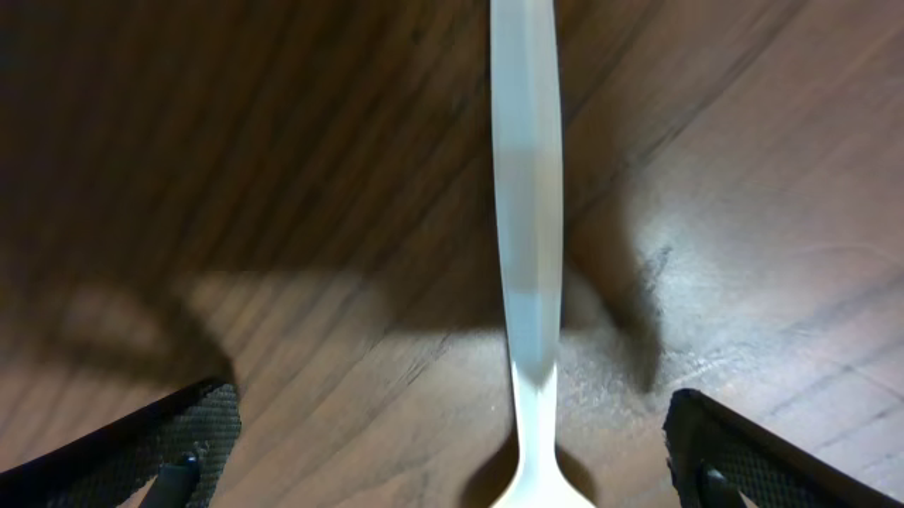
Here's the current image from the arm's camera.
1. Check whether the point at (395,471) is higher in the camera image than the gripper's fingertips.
No.
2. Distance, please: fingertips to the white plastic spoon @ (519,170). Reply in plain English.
The gap is 5.3 centimeters.
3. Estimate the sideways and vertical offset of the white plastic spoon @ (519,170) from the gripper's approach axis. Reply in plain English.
It's 1.2 centimeters to the right and 5.1 centimeters up in the gripper's frame.
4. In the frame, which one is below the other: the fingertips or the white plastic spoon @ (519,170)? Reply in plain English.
In the frame, the fingertips are below the white plastic spoon @ (519,170).
